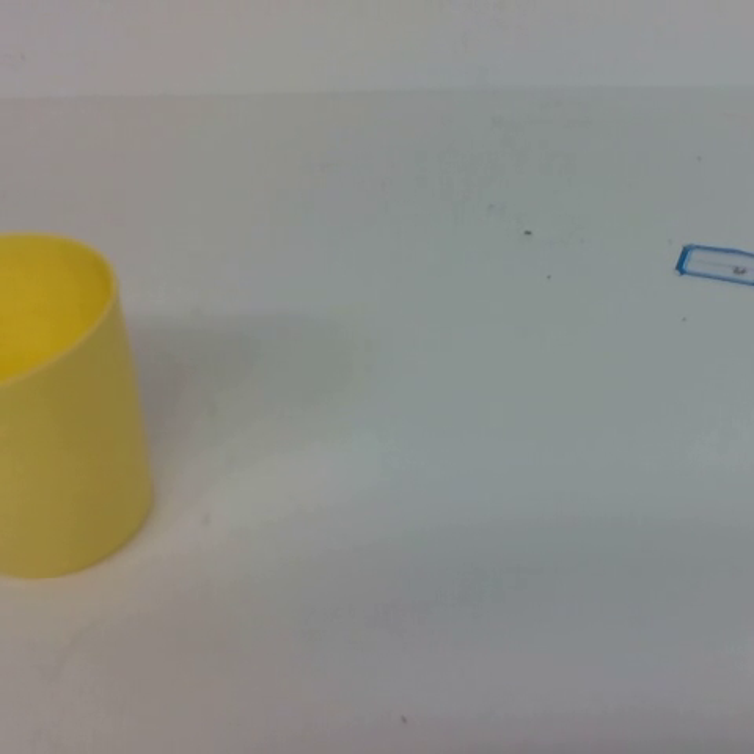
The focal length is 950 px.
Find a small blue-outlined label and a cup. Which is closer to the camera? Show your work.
Small blue-outlined label: at (721, 264), depth: about 39.4 cm
Cup: at (62, 417), depth: about 24.6 cm
Comparison: 24.6 < 39.4
Closer: cup
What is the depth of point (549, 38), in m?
0.52
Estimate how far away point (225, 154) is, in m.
0.48
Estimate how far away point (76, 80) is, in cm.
53.5
